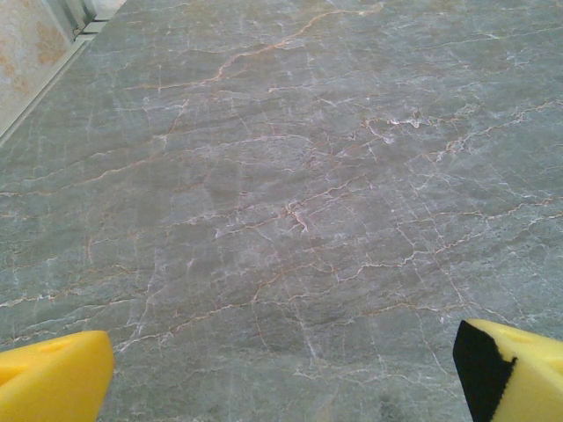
(1) Which sits in front relative to the camera, pixel 157,302 or pixel 164,61? Reply in plain English.
Solution: Pixel 157,302 sits closer.
(2) please estimate depth for pixel 180,43
(Unit: cm) A rough figure will do. Reply in plain English.
Solution: 33 cm, roughly.
(3) Which has the larger depth value, pixel 76,319 or pixel 285,159? Reply in plain English.
Solution: That's pixel 285,159.
(4) What's the camera's distance to pixel 52,304 (cm)? A rough figure will do. Reply in plain English.
Solution: 17 cm from the camera.
(5) In this picture, how far from the camera is pixel 240,190 (cm)? A rough figure will do. Reply in plain English.
Solution: About 21 cm.
(6) Measure pixel 180,43 to pixel 164,61, straight line. (Unit: cm) A rough figure will do. Reply in plain English.
Solution: Roughly 3 cm.
(7) If I drew a straight line from pixel 285,159 to pixel 52,304, how long would it be (cm)? A rough figure will do. Reply in plain English.
Solution: It's about 15 cm.
